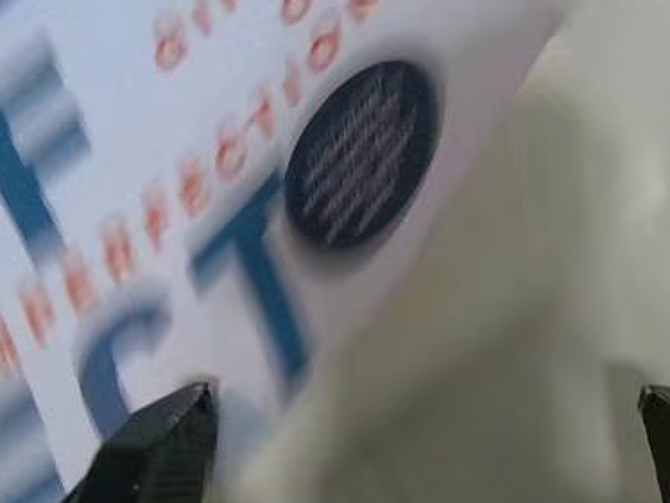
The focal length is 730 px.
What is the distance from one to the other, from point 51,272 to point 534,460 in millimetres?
91

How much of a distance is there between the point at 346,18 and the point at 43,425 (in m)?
0.089

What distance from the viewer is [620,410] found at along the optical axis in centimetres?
11.7

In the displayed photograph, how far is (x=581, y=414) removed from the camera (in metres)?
0.118

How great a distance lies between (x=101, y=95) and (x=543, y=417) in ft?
0.337

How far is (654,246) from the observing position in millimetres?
124

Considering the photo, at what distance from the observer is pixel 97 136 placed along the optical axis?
143 mm

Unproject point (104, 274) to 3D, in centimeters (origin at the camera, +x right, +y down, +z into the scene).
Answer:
(-4.1, 0.4, 13.1)

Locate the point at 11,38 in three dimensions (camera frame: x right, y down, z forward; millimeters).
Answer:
(-66, -44, 157)

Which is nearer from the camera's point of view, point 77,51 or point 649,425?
point 649,425

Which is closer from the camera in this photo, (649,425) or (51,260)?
(649,425)

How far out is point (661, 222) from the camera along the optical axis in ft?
0.409

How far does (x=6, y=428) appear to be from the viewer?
0.123 m

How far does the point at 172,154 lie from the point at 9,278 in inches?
1.47

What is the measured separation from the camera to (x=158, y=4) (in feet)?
0.492

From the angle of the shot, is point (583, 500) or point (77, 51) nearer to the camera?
point (583, 500)

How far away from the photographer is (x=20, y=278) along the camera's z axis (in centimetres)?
13.5

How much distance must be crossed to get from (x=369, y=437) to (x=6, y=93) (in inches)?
3.94

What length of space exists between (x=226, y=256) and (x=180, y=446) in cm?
4.2

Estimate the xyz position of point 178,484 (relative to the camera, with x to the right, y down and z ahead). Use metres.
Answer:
(-0.019, 0.029, 0.089)

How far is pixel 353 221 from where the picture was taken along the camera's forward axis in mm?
122
